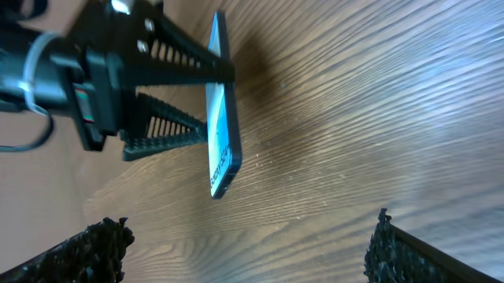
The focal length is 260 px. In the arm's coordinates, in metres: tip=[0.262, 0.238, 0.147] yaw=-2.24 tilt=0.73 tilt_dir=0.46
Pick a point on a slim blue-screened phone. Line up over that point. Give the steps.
Slim blue-screened phone: pixel (224, 144)
Spot straight below the gripper: (368, 161)
Error right in the picture ≈ -0.066 m
Error up in the picture ≈ 0.021 m
Picture right, in the arm's axes = (cos(yaw), sin(yaw)) = (cos(-2.24), sin(-2.24)) = (-0.620, -0.784)
Picture up, in the arm's axes = (-sin(yaw), cos(yaw)) = (0.784, -0.620)
Move = error right · picture right + error up · picture up = -0.066 · (-0.620, -0.784) + 0.021 · (0.784, -0.620) = (0.057, 0.039) m
Goal = tip + move = (0.262, 0.238) + (0.057, 0.039) = (0.319, 0.277) m
Distance to move = √(0.057² + 0.039²) = 0.069 m
Lined up already (within 0.02 m)? 0.069 ≥ 0.02, so no
